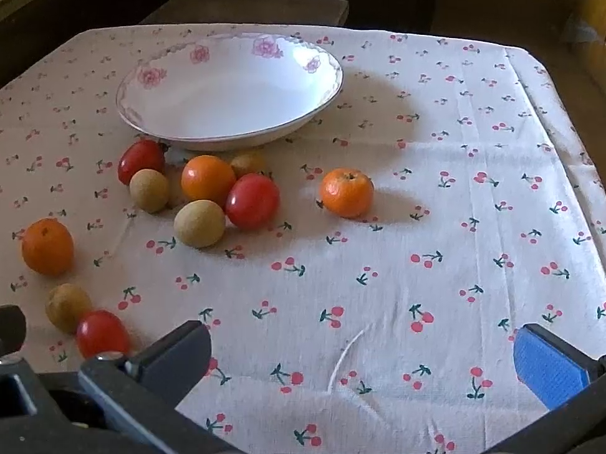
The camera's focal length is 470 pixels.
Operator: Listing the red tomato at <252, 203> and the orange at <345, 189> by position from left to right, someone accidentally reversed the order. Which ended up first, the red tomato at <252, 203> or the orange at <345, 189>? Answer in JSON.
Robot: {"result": "the orange"}
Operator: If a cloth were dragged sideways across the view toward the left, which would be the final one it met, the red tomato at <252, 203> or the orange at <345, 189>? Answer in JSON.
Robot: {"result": "the red tomato"}
